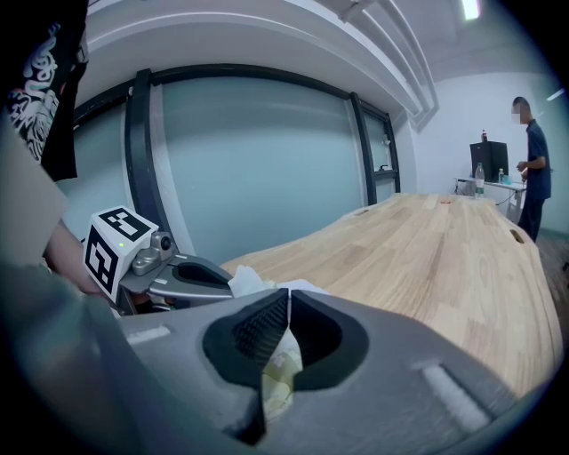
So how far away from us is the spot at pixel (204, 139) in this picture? Roughly 0.595 metres.
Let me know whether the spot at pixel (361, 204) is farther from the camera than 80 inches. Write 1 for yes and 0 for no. 0
